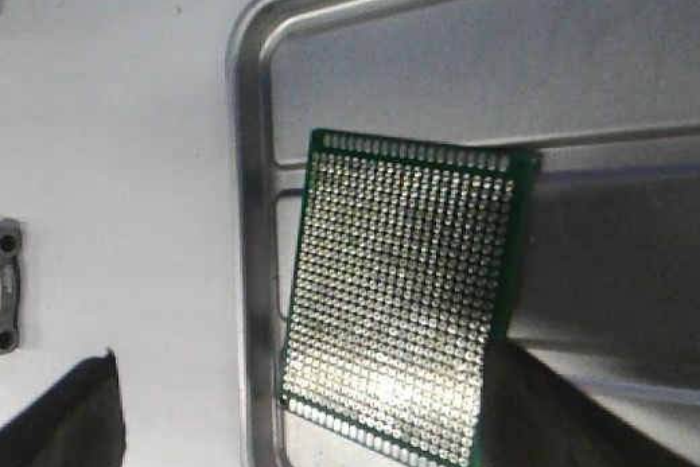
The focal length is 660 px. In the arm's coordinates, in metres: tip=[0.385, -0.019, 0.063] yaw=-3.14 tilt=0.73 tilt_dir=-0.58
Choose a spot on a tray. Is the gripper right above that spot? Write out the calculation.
Tray: at (555, 32)
Going straight down, the gripper lands at: (441, 350)
Offset right in the picture: about 0.028 m
Offset up in the picture: about 0.072 m
Picture right, in the arm's axes = (cos(yaw), sin(yaw)) = (cos(-3.14), sin(-3.14)) = (-1.000, -0.002)
Picture up, in the arm's axes = (-sin(yaw), cos(yaw)) = (0.002, -1.000)
Move = offset right * picture right + offset up * picture up = 0.028 * (-1.000, -0.002) + 0.072 * (0.002, -1.000) = (-0.028, -0.072) m
New position = tip + move = (0.385, -0.019) + (-0.028, -0.072) = (0.357, -0.091) m
Distance to move = sqrt((-0.028)^2 + (-0.072)^2) = 0.077 m
Lined up (within 0.02 m)? 0.077 >= 0.02, so no
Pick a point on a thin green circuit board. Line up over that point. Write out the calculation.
Thin green circuit board: at (408, 241)
Going straight down, the gripper lands at: (441, 350)
Offset right in the picture: about -0.008 m
Offset up in the picture: about 0.026 m
Picture right, in the arm's axes = (cos(yaw), sin(yaw)) = (cos(-3.14), sin(-3.14)) = (-1.000, -0.002)
Picture up, in the arm's axes = (-sin(yaw), cos(yaw)) = (0.002, -1.000)
Move = offset right * picture right + offset up * picture up = -0.008 * (-1.000, -0.002) + 0.026 * (0.002, -1.000) = (0.008, -0.026) m
New position = tip + move = (0.385, -0.019) + (0.008, -0.026) = (0.393, -0.045) m
Distance to move = sqrt(0.008^2 + (-0.026)^2) = 0.027 m
Lined up before moving (within 0.02 m)? 0.027 >= 0.02, so no
